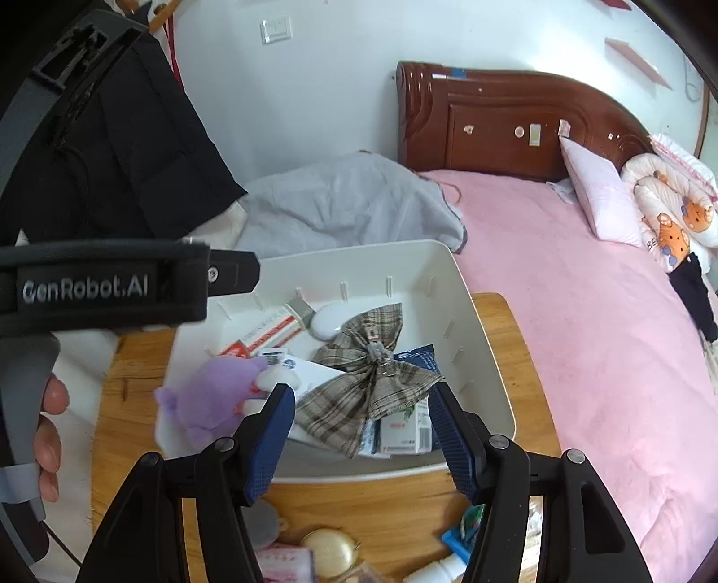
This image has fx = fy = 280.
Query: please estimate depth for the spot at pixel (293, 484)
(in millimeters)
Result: It's roughly 241 mm from the lens.
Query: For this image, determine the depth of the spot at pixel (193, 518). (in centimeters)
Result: Roughly 20.7 cm.
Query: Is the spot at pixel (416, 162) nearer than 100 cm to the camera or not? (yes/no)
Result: yes
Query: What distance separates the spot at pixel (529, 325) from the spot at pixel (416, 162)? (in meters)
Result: I'd say 0.594 m.
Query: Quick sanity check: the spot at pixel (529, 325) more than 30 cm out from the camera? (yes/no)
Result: yes
